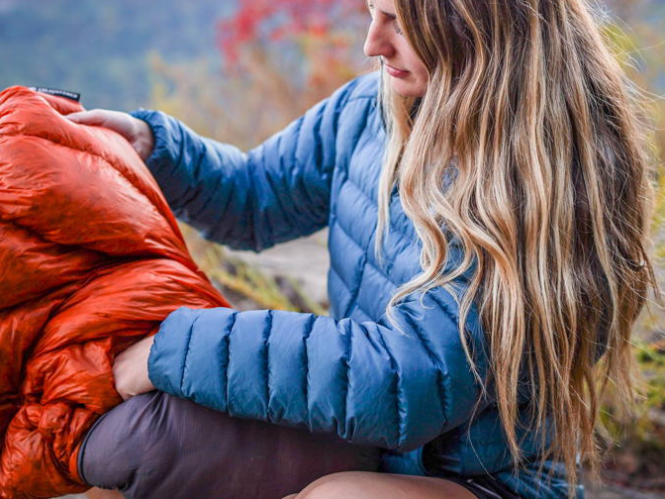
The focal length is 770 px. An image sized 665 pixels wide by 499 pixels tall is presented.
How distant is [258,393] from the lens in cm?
106

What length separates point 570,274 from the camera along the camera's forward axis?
1.17 meters

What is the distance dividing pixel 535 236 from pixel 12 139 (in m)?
0.80

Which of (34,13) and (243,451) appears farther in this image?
(34,13)

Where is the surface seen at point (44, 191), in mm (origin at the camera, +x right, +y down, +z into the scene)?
(-434, -88, 1121)

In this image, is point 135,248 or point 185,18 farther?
point 185,18

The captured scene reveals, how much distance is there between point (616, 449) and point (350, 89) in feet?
4.86

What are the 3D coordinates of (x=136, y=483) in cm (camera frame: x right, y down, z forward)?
(-29, 35, 112)

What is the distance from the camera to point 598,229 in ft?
3.92

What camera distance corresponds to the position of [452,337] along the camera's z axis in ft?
3.56

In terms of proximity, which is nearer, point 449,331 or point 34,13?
point 449,331

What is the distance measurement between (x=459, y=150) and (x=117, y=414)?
657 mm

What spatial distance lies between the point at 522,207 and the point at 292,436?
482 mm

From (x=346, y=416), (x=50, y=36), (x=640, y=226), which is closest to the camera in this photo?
(x=346, y=416)

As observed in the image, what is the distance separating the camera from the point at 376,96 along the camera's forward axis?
4.97 ft

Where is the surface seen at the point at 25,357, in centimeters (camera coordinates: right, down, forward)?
(-48, 17, 117)

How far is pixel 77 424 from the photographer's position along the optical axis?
1115 millimetres

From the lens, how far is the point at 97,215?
1176 millimetres

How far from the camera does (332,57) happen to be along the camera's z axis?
512 cm

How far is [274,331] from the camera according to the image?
108 cm

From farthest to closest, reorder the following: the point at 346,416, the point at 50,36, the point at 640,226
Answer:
1. the point at 50,36
2. the point at 640,226
3. the point at 346,416

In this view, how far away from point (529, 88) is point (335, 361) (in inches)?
19.8

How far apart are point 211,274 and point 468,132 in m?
1.55
